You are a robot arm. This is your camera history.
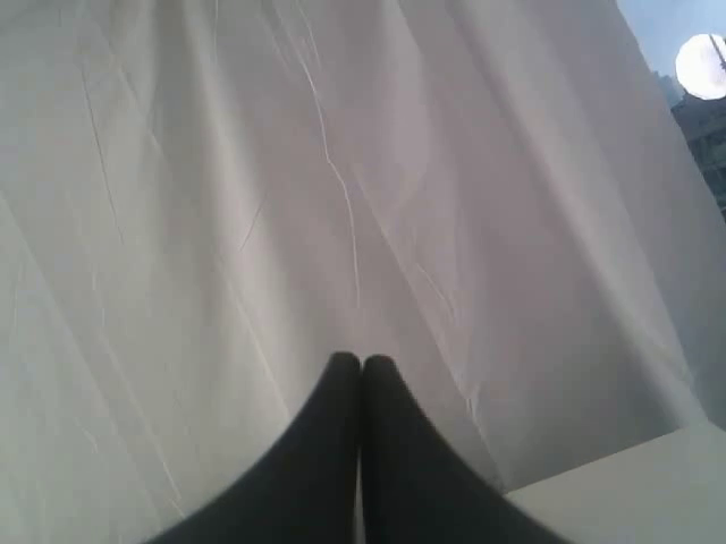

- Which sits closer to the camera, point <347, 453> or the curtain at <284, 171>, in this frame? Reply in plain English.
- Point <347, 453> is closer to the camera.
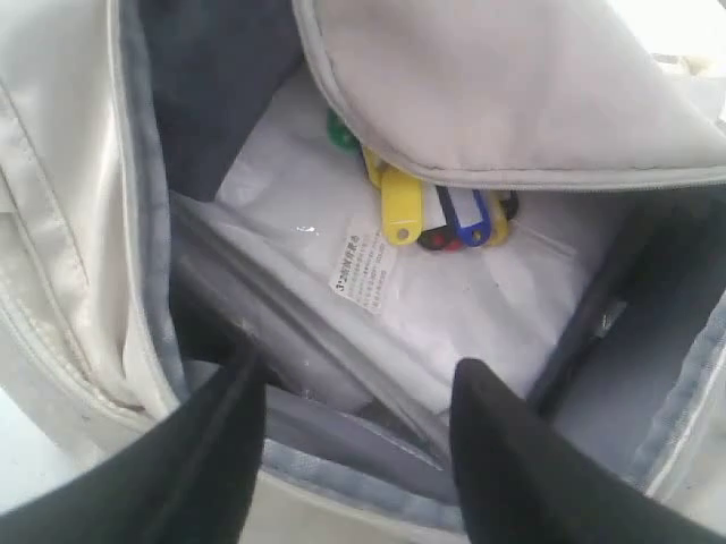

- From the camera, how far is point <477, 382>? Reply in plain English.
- 10 cm, roughly.
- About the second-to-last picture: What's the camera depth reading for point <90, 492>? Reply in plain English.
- It's 82 cm away.
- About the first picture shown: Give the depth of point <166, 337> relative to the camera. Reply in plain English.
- About 80 cm from the camera.
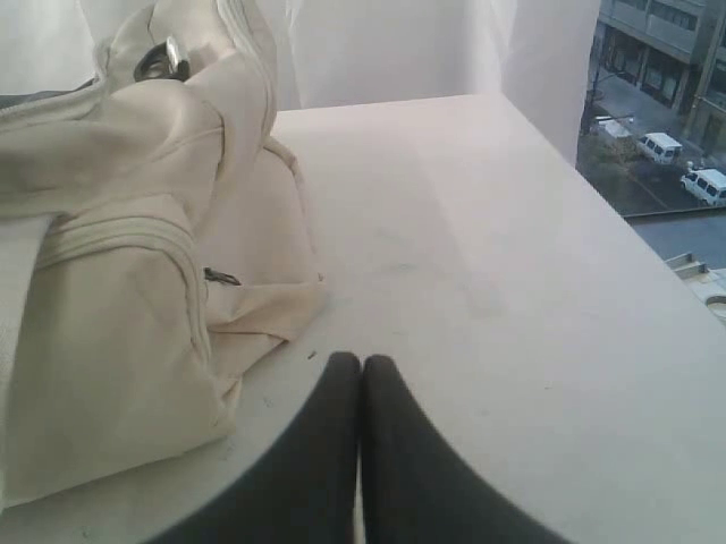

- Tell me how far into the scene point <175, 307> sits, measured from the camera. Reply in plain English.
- The depth is 23 cm.
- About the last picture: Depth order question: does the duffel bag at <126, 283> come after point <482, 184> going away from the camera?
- No
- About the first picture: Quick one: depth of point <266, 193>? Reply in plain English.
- About 79 cm.
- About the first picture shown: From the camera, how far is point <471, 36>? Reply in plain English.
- About 77 cm from the camera.
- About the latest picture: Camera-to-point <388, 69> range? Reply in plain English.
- Its depth is about 74 cm.
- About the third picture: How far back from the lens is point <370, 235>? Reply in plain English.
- Estimated at 45 cm.
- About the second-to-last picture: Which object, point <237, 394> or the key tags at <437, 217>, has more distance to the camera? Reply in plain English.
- Farther: the key tags at <437, 217>
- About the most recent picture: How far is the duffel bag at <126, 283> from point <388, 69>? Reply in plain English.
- I get 59 cm.
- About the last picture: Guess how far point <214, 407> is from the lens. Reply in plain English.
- I'd say 27 cm.
